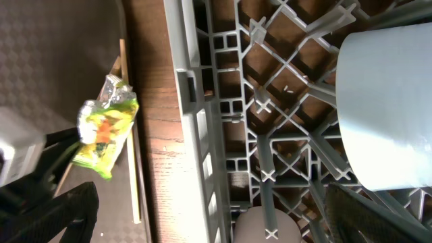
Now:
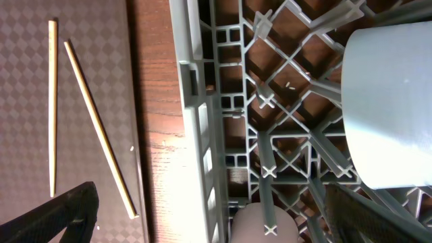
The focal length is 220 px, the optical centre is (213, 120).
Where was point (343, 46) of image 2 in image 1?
[338, 49]
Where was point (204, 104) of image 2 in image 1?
[202, 110]
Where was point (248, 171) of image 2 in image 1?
[248, 175]
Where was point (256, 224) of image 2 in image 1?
[257, 227]
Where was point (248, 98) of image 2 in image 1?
[246, 103]
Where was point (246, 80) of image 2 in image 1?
[244, 85]
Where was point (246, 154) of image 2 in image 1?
[247, 158]
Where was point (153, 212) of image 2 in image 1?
[156, 218]
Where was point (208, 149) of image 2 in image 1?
[208, 154]
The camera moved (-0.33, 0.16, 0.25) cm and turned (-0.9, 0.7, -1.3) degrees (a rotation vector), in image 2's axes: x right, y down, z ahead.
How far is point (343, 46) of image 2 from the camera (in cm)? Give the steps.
Same point in image 1: (338, 49)
Lens distortion: small
Without the rotation = (338, 49) rotated by (0.9, -0.7, 1.3) degrees = (337, 48)
Parallax in x = 337 - 343 = -6 px, too small to triangulate
Estimated depth: about 21.2 cm
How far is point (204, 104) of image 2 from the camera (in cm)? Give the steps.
Same point in image 1: (202, 110)
Lens distortion: small
Without the rotation = (202, 110) rotated by (0.9, -0.7, 1.3) degrees = (200, 106)
Parallax in x = 200 - 204 = -4 px, too small to triangulate
Estimated depth: about 17.8 cm
